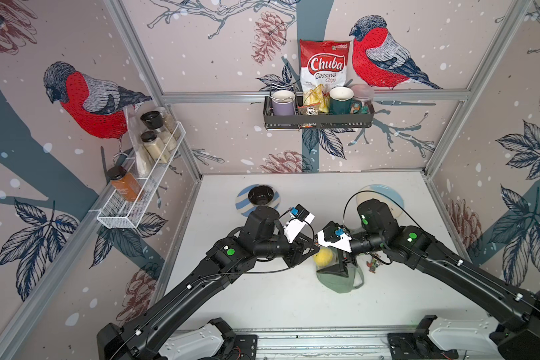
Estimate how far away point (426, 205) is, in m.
1.105
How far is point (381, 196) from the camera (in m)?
1.134
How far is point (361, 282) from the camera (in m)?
0.853
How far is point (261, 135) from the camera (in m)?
1.132
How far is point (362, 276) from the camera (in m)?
0.859
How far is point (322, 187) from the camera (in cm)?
118.1
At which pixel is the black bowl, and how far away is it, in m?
(257, 192), 1.076 m
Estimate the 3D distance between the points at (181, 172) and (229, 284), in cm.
81.1
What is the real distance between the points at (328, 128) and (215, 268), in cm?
83.2
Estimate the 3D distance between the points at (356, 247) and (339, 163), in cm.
71.4
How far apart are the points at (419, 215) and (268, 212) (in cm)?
79.2
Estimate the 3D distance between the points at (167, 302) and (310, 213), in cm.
34.5
